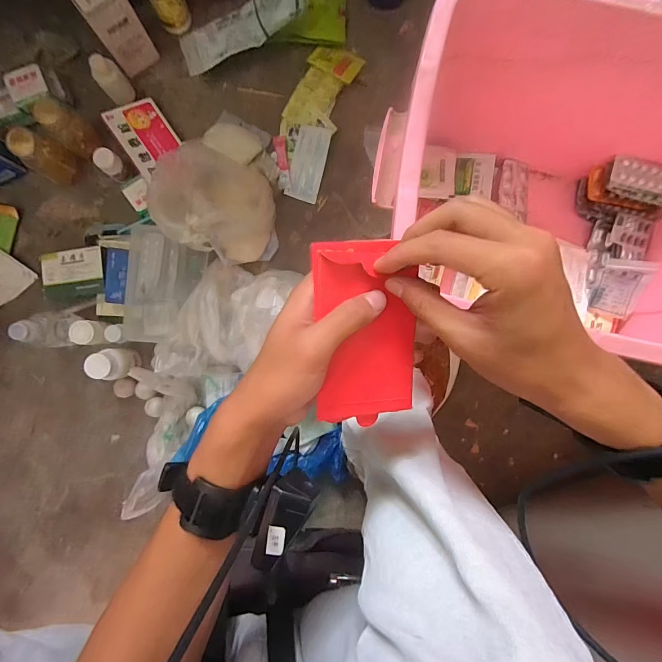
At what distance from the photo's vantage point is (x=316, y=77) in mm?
567

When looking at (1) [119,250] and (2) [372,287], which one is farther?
(1) [119,250]

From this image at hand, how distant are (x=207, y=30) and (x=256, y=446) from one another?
2.165 feet

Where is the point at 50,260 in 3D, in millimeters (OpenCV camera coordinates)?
(-435, -109, 552)

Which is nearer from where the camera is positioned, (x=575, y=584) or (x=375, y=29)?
(x=575, y=584)

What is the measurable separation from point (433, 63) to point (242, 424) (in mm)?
359

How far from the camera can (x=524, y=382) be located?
202 mm

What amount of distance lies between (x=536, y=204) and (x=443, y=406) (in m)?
0.364

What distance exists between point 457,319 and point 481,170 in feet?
1.473

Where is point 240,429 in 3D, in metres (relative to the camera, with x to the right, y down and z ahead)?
(-0.060, 0.065, 0.235)

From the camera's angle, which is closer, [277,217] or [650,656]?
[650,656]

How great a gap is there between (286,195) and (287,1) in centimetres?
27.7

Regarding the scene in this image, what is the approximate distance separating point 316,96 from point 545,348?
1.836ft

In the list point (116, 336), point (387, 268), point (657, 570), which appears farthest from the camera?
point (116, 336)

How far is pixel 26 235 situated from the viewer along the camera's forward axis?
56.8 centimetres

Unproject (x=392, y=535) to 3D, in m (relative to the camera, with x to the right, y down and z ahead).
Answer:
(0.049, 0.161, 0.281)

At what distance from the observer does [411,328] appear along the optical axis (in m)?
0.262

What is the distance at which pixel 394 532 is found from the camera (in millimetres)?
281

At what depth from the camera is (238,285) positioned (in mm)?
564

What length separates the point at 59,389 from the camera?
568mm

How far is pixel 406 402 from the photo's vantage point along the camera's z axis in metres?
0.272

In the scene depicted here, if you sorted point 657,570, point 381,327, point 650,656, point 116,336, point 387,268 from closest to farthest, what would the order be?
point 387,268 < point 381,327 < point 650,656 < point 657,570 < point 116,336

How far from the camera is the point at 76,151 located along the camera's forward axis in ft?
1.718
